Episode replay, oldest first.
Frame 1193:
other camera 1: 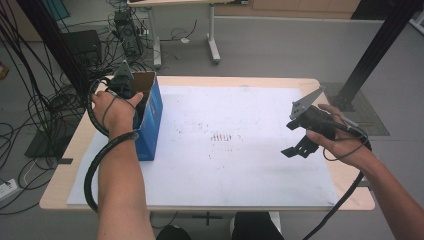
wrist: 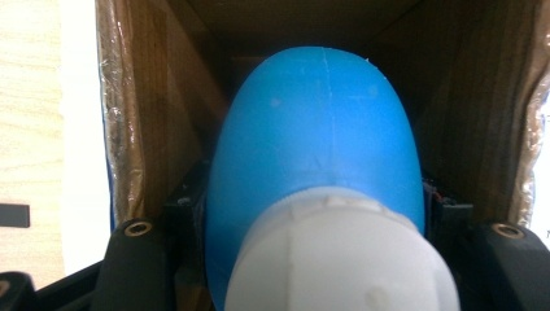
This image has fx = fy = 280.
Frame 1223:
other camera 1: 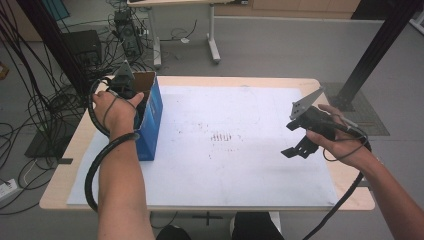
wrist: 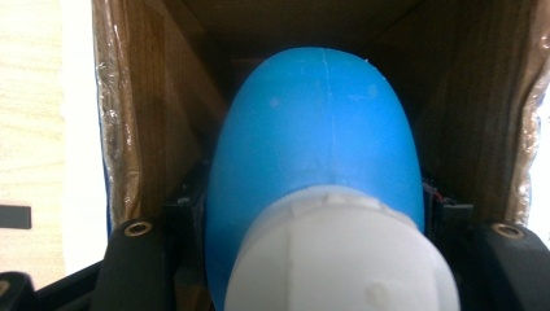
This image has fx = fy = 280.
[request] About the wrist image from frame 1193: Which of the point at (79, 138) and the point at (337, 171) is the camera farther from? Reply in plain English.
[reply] Of the two, the point at (79, 138) and the point at (337, 171), the farther is the point at (79, 138).
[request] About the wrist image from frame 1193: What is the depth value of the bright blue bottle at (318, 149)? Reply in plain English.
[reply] The camera sees the bright blue bottle at (318, 149) at a depth of 6.8 centimetres.
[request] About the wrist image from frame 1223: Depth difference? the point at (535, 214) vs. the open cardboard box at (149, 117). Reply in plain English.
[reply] The point at (535, 214) sits deeper in the scene than the open cardboard box at (149, 117), by 15.9 centimetres.
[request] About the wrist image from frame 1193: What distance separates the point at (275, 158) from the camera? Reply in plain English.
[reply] The camera sees the point at (275, 158) at a depth of 6.8 centimetres.
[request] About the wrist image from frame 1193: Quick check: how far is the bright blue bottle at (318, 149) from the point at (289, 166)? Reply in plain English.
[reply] Straight-line distance, the bright blue bottle at (318, 149) to the point at (289, 166): 0.8 centimetres.
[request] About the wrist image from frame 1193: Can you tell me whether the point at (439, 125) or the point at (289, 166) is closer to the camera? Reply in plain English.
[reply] Measured from the camera, the closer of the point at (439, 125) and the point at (289, 166) is the point at (289, 166).
